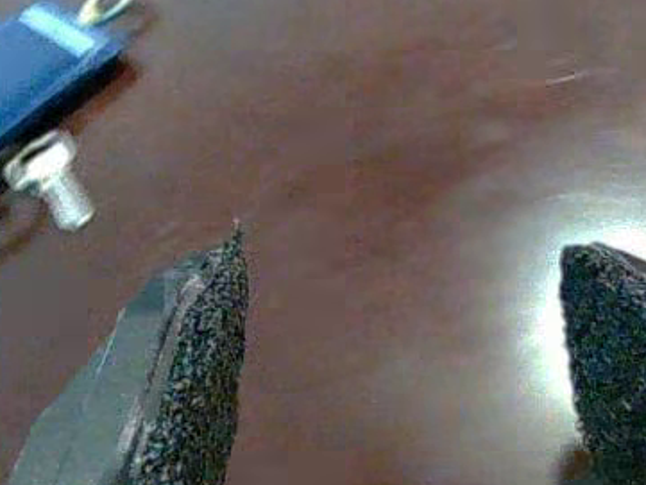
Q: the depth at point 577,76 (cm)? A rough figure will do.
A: About 19 centimetres
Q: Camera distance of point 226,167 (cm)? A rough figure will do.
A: About 21 centimetres
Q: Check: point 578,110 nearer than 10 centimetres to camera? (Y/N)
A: N
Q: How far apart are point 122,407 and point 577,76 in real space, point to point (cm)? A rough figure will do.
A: About 15 centimetres
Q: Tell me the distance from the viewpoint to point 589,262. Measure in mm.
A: About 103 millimetres
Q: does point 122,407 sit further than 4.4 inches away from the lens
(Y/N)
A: N
